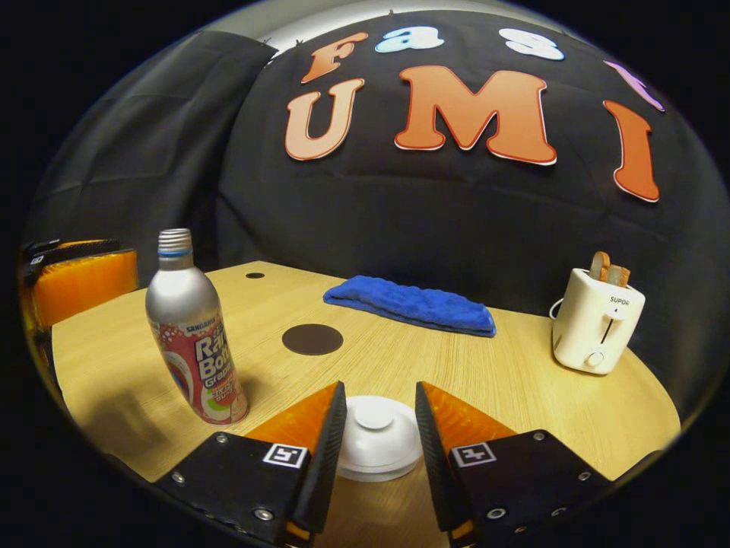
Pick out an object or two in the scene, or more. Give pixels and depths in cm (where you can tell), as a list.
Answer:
- teacup lid (377, 445): 10.7 cm
- white toaster (596, 320)
- counter (512, 373): 27.8 cm
- coaster (312, 339): 36.0 cm
- folded blue towel (410, 303): 47.3 cm

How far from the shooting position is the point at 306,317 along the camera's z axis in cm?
43.7

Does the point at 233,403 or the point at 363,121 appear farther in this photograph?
the point at 363,121

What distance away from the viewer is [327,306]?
497 millimetres

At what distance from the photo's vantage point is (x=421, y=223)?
0.54m

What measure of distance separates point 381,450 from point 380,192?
0.57 metres

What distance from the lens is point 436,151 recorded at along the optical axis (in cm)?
46.4

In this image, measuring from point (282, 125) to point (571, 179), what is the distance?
84.0cm

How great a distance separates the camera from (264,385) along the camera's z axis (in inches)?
9.43

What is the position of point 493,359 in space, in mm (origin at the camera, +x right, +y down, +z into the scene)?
(198, 151, 319)

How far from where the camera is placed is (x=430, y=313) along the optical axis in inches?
17.31

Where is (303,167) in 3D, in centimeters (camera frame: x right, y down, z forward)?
(-18.7, -35.7, 64.4)

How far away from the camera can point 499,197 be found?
42.9 centimetres

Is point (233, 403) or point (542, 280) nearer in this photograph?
point (233, 403)

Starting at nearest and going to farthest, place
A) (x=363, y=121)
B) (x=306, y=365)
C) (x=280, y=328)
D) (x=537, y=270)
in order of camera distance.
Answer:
(x=306, y=365), (x=280, y=328), (x=537, y=270), (x=363, y=121)

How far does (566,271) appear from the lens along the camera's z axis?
0.40m

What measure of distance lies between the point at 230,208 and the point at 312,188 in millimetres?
420

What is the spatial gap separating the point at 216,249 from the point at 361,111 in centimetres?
77.7
